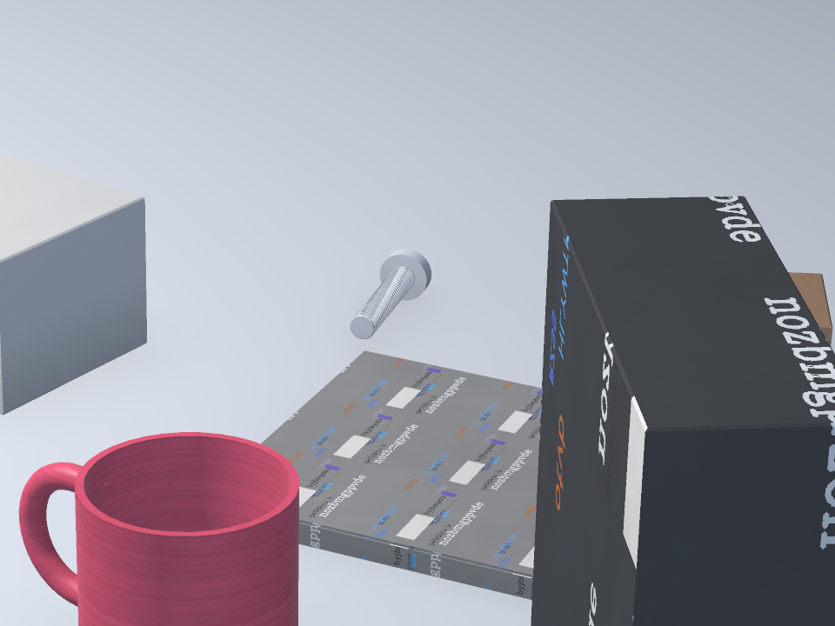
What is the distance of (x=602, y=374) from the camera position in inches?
33.15

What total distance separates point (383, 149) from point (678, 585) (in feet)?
2.485

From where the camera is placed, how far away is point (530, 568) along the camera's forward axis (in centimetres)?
111.0

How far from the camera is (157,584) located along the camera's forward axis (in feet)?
3.251

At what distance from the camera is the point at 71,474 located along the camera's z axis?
1043 mm

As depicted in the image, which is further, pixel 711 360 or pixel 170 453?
pixel 170 453

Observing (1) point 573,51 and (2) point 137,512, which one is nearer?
(2) point 137,512

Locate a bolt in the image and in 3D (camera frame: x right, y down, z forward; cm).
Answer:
(395, 287), at (-1.0, -1.2, 133.3)

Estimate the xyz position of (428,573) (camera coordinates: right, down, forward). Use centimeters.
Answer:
(0.4, 10.0, 112.3)

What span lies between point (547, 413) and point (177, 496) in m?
0.177

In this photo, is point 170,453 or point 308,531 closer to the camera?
point 170,453

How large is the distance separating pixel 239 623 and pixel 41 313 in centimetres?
28.0

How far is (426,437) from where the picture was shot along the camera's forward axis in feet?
3.962

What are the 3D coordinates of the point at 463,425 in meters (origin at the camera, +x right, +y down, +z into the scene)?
(0.019, 0.047, 1.219)

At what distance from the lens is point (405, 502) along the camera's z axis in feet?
3.790

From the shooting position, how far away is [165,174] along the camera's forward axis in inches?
58.88

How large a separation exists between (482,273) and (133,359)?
7.38 inches

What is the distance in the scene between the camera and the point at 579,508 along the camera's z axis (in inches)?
34.90
